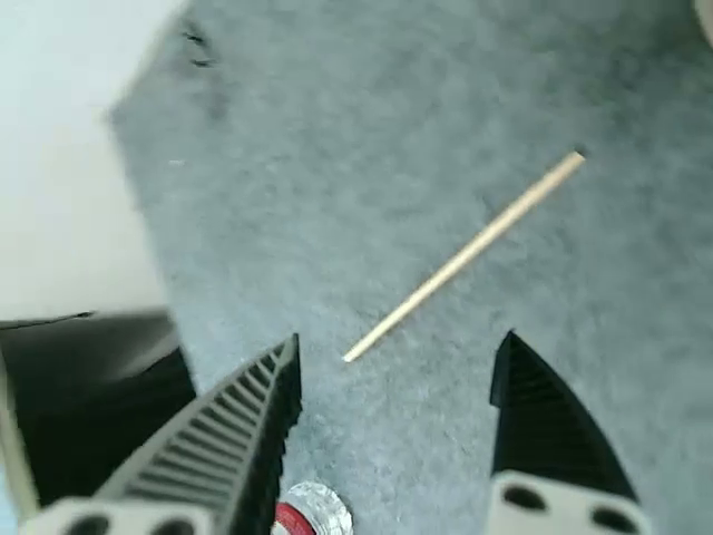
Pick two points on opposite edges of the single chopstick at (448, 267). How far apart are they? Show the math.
True size: about 21.8 cm
Edge pixels: (343, 358), (582, 154)
Size in pixels = sqrt((582 - 343)^2 + (358 - 154)^2) = 314 px
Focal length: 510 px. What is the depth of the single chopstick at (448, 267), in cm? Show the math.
Distance from the camera = focal length * true size / size in pixels = 510 * 21.8 / 314 = 35.4 cm
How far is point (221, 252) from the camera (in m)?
0.462
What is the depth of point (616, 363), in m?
0.280
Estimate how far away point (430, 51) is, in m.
0.329
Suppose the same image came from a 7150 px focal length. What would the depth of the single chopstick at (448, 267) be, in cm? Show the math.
Distance from the camera = focal length * true size / size in pixels = 7150 * 21.8 / 314 = 496.4 cm
